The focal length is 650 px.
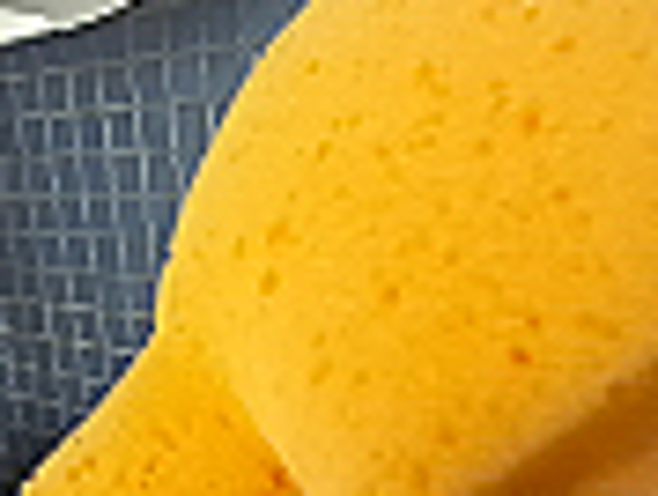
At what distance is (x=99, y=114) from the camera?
0.766m

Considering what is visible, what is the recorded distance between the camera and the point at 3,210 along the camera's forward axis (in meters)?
0.886

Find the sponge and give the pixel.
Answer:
(513,270)

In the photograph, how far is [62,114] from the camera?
0.794 meters

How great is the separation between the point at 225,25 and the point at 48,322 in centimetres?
50.5

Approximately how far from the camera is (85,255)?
0.828 metres

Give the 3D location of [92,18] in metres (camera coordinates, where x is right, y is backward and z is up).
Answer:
(-0.273, -0.721, 0.265)

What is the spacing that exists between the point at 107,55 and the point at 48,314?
15.06 inches

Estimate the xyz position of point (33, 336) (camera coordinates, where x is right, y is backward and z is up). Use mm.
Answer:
(-437, -914, -131)

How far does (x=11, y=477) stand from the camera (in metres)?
1.022

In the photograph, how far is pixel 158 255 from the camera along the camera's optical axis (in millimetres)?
766

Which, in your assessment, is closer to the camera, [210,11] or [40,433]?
[210,11]

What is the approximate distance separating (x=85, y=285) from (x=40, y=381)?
0.204 m

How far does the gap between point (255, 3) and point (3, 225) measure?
20.34 inches

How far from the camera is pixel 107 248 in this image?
808mm

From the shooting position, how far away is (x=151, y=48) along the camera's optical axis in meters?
0.710
